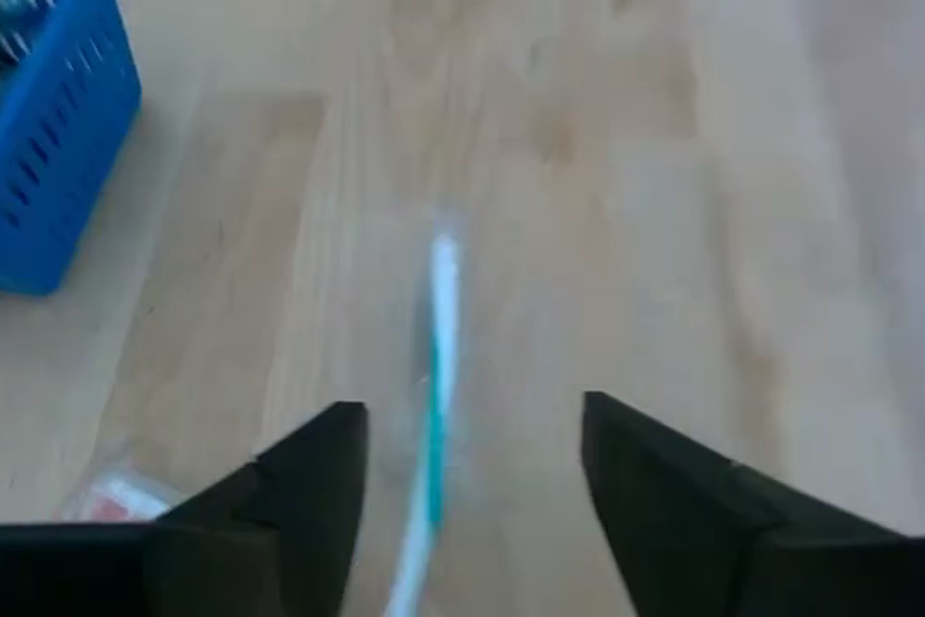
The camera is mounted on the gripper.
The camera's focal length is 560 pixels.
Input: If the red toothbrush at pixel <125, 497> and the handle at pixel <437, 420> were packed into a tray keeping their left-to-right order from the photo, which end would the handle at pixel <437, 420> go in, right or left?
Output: Right.
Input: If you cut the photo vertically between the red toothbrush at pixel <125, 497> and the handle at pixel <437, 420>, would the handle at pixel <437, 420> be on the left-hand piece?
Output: No.
